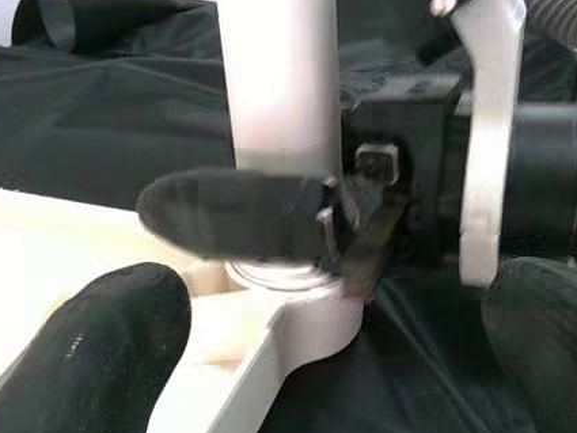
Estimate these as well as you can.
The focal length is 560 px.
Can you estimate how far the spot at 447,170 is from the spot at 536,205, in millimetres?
25 mm
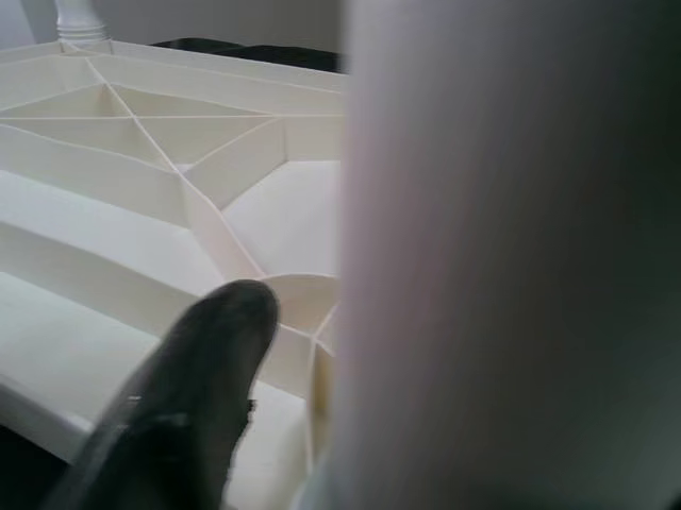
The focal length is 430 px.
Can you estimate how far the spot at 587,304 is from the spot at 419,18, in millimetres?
57 mm
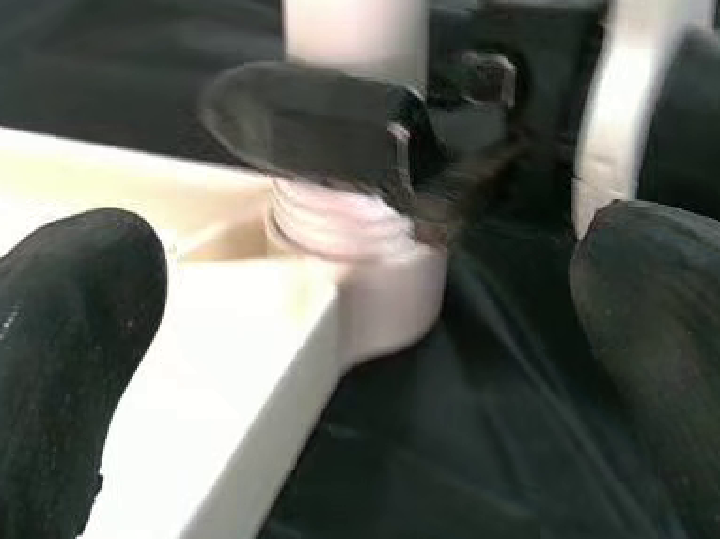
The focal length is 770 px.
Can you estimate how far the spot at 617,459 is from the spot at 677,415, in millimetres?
129 mm
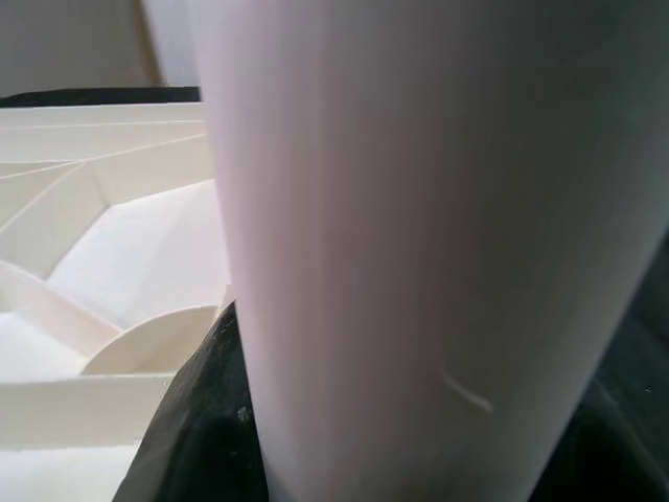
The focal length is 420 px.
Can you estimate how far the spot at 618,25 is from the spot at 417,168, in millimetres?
24 mm
